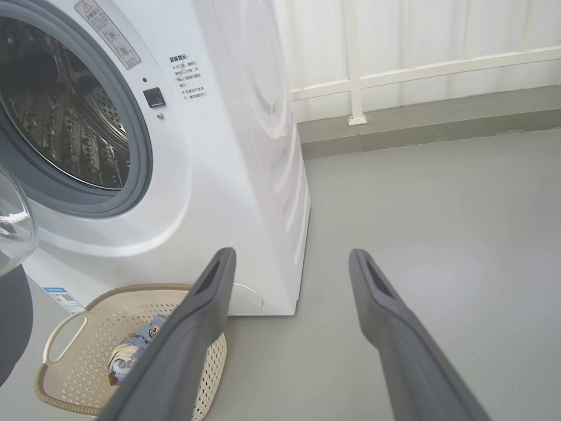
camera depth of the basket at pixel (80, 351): 21 inches
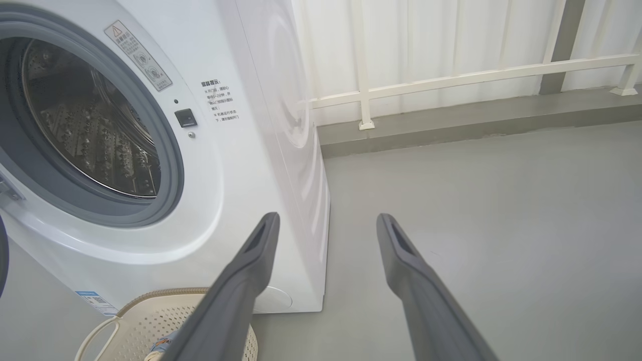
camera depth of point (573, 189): 28 inches
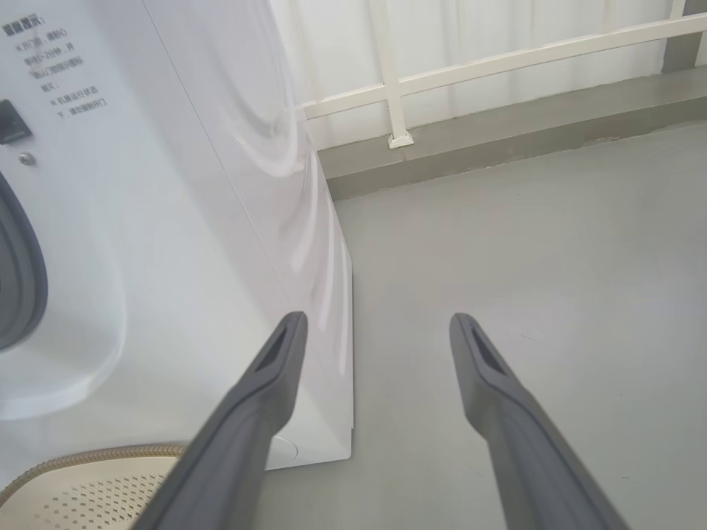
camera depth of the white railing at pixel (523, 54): 40 inches
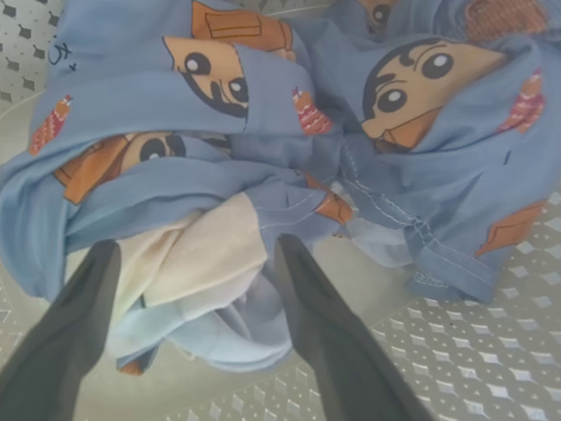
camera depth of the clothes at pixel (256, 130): 5 inches
